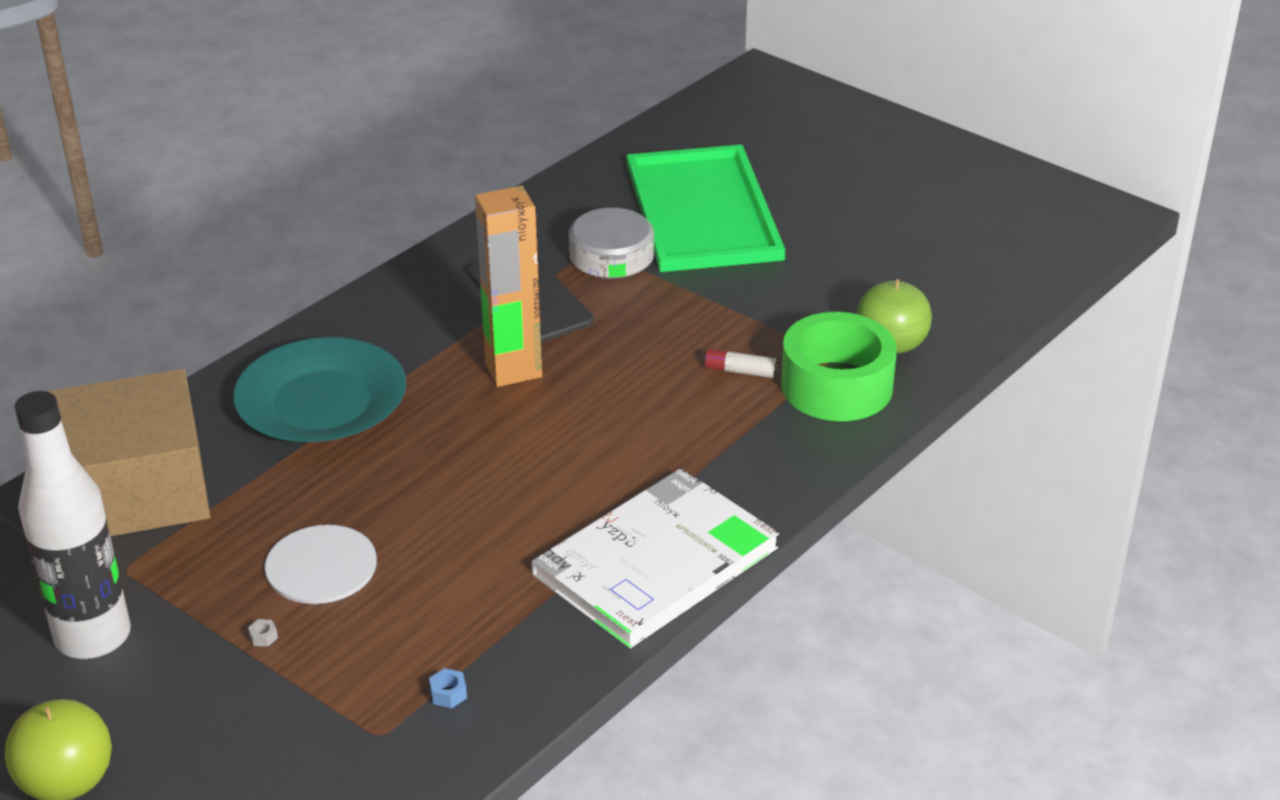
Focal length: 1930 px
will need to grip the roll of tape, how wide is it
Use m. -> ~0.10 m
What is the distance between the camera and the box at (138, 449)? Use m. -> ~1.59 m
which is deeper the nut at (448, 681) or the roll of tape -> the roll of tape
